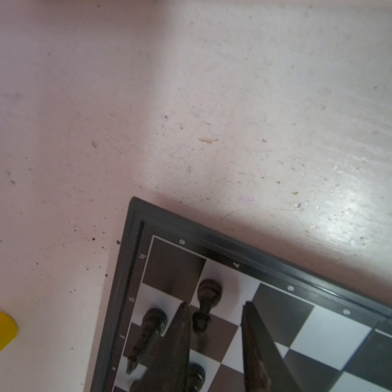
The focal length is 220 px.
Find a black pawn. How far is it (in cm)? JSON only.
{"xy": [208, 298], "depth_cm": 10.4}
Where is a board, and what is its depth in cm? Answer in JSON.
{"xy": [322, 326], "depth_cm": 10.5}
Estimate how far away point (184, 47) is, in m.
0.099
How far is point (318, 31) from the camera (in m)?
0.090
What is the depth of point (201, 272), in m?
0.107
